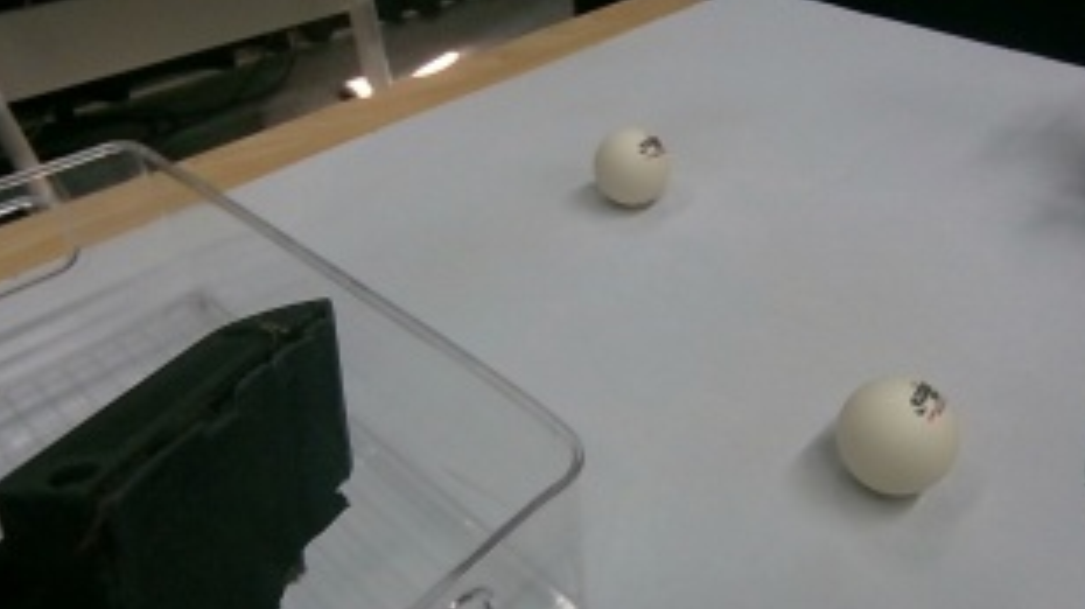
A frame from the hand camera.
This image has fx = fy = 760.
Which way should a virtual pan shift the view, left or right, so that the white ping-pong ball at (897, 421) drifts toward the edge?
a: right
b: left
b

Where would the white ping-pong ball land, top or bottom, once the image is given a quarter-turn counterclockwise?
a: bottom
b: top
b

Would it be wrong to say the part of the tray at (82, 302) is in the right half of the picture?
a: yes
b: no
a

